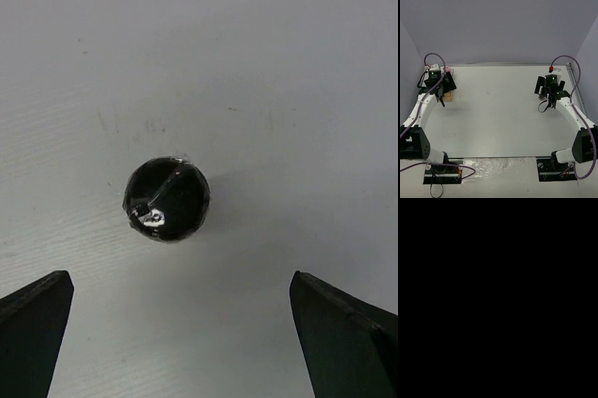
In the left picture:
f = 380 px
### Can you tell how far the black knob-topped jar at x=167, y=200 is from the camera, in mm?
The camera is 174 millimetres from the black knob-topped jar at x=167, y=200.

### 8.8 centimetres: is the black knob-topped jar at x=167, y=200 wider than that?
nope

